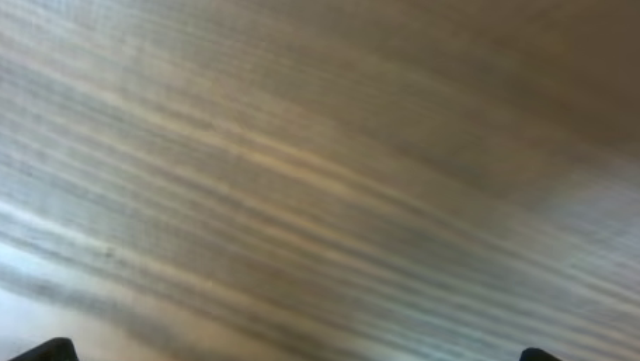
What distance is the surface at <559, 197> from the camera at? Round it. It's about 24 cm away.
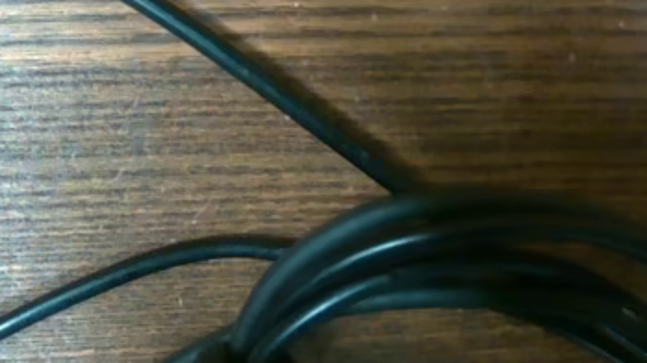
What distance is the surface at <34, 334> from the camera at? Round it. It's about 9 cm away.
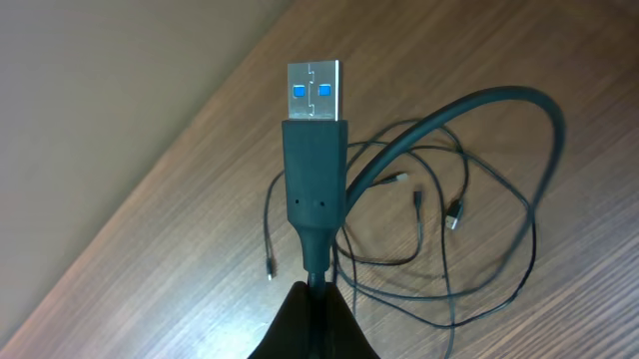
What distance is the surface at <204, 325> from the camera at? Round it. It's about 48 cm away.
